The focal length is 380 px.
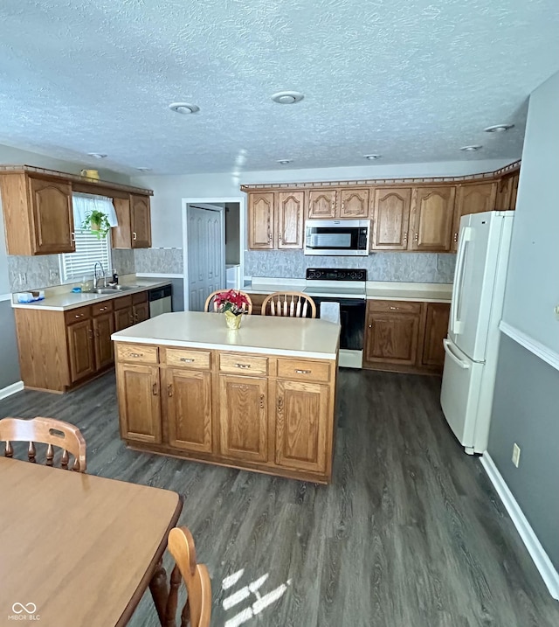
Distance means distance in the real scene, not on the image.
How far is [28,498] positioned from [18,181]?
3.43 meters

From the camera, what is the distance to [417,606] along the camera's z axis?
5.42 feet

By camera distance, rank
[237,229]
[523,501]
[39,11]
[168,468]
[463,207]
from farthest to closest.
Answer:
[237,229] → [463,207] → [168,468] → [523,501] → [39,11]

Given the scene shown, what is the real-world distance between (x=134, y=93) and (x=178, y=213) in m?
3.25

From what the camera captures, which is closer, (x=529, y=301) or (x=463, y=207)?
(x=529, y=301)

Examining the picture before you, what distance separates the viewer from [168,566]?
184 centimetres

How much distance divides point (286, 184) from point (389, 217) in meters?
1.32

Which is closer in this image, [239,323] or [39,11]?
[39,11]

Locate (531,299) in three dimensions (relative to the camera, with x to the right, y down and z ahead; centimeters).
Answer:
(143, -8, 215)

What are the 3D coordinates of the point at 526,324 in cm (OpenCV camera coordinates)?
(144, 7, 220)

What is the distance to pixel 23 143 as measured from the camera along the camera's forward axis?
142 inches

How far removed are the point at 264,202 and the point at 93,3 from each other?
11.2ft

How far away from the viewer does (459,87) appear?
2.23 meters

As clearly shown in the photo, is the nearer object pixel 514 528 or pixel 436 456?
pixel 514 528

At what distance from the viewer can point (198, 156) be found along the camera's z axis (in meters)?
4.09

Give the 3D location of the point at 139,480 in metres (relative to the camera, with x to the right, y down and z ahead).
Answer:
(-0.92, 1.10, 2.48)

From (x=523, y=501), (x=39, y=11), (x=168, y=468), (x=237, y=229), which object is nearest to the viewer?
(x=39, y=11)

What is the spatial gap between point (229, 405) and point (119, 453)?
979 millimetres

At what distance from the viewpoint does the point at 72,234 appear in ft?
13.6

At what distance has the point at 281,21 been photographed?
1.58m

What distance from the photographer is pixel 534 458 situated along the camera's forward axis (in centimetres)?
200

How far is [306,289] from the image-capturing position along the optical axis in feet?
15.8

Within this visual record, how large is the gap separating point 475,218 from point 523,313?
3.01 feet
